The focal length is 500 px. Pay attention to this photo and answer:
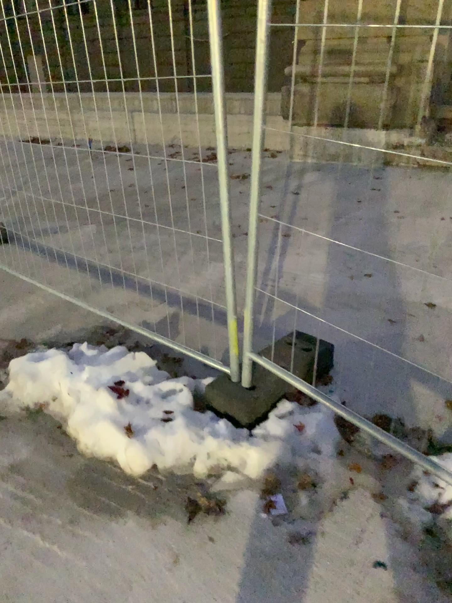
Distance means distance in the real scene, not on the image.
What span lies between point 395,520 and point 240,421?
690 millimetres

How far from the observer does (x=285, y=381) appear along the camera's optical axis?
2.04 meters

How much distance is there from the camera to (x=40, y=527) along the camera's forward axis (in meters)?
1.68

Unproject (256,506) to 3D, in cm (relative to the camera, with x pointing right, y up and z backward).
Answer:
(11, -73, -172)

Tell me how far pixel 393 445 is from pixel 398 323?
135 centimetres

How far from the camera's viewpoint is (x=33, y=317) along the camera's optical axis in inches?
123

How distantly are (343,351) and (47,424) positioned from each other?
1.49 metres

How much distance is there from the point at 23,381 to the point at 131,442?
777mm

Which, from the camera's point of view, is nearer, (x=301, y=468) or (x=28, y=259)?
(x=301, y=468)

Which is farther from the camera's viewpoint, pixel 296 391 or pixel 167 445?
pixel 296 391

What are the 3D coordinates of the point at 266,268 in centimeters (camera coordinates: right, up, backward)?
(31, 20, -371)

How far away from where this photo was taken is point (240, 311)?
2010mm

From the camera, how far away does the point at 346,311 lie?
119 inches

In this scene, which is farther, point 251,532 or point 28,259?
point 28,259

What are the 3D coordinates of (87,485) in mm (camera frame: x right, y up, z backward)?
(-510, -704, -1841)

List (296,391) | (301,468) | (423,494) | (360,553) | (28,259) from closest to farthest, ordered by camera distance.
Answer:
(360,553), (423,494), (301,468), (296,391), (28,259)

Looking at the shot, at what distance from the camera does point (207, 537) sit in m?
1.62

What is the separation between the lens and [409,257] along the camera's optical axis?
3.69 metres

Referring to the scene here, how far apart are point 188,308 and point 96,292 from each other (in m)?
0.56

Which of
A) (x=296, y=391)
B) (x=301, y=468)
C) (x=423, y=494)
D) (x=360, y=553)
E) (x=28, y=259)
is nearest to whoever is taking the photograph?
(x=360, y=553)

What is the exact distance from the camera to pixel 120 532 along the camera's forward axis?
5.39ft

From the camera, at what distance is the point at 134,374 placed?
229 centimetres

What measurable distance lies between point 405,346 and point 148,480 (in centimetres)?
156
